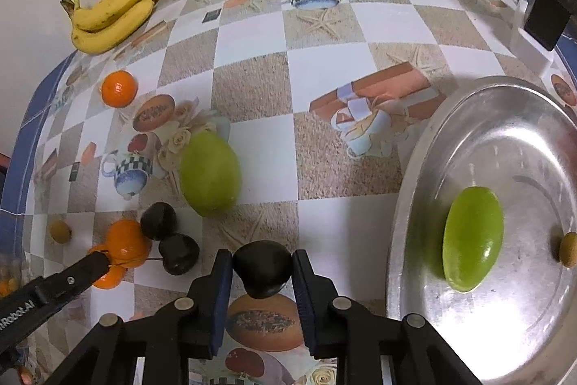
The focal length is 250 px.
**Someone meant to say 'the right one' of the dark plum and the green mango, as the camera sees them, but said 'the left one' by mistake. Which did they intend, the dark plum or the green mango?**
the green mango

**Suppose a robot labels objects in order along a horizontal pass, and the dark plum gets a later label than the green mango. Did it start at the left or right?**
right

